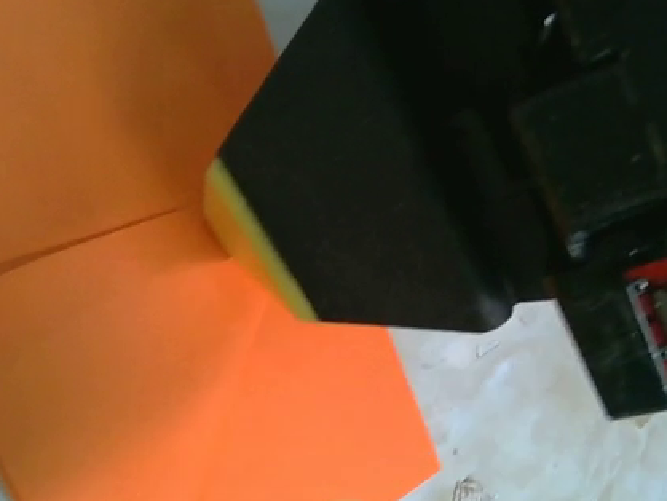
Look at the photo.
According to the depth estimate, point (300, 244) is 11.3 cm from the camera.
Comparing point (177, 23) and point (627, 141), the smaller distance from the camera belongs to point (627, 141).
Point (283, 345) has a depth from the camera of 15.6 cm.
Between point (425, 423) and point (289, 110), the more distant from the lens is point (425, 423).
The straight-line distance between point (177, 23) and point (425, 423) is 12.3 cm.
